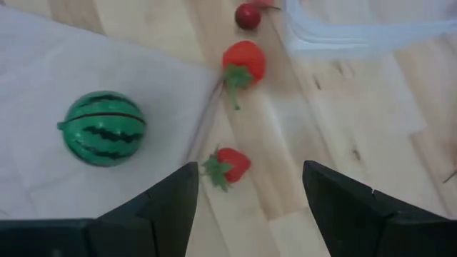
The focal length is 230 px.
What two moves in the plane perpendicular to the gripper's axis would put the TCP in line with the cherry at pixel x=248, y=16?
Right: 0.7 centimetres / up: 7.9 centimetres
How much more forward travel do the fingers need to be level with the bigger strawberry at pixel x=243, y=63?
11.0 centimetres
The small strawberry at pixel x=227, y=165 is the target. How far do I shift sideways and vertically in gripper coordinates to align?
Left: 1.2 centimetres / down: 4.2 centimetres
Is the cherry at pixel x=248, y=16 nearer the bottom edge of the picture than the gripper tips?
No
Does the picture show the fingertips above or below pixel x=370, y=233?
Above
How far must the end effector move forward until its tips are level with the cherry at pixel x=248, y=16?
14.6 centimetres
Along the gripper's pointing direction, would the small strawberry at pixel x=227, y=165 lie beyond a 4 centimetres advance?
Yes
